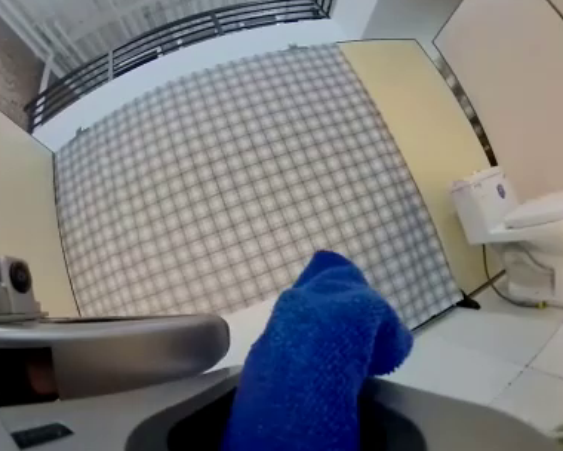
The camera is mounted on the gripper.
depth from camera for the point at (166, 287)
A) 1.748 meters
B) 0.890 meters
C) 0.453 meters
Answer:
B
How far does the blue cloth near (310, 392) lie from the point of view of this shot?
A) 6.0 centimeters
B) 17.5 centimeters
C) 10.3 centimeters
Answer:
A
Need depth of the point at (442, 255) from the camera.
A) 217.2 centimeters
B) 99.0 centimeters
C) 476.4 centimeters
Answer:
B
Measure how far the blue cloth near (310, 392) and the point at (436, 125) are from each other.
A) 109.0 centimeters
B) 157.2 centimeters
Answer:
B
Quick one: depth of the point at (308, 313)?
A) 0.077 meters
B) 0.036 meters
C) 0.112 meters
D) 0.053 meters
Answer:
A
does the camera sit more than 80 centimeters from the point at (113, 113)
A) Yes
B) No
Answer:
A
